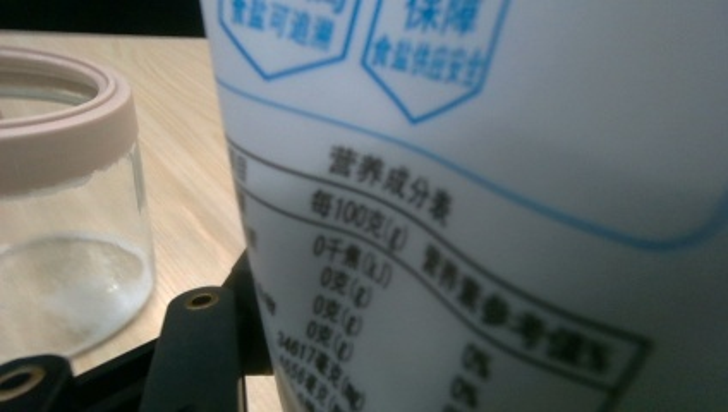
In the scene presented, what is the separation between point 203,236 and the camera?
7.95 inches

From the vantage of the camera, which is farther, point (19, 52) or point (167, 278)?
point (167, 278)

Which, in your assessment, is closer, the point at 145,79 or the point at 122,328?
the point at 122,328

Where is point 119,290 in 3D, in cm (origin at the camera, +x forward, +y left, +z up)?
(15.1, 9.9, -3.5)

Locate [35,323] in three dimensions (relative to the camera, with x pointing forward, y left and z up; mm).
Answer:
(130, 115, -41)

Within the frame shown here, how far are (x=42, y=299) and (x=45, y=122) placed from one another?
65 mm

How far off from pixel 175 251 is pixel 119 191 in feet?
0.201

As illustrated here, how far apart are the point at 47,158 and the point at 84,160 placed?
0.012 m

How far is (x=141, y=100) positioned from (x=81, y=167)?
0.793ft

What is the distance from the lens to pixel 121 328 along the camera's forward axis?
150 mm

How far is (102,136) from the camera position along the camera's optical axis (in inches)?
4.63

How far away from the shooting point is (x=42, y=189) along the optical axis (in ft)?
0.354

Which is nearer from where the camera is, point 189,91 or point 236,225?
point 236,225

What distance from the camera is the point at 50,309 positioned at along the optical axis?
13.1 centimetres

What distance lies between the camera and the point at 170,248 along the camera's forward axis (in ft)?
0.623

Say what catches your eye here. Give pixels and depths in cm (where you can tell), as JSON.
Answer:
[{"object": "bag", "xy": [479, 172]}, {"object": "jar", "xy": [59, 213], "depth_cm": 11.8}]

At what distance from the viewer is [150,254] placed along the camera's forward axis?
0.538ft

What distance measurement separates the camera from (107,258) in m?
0.142
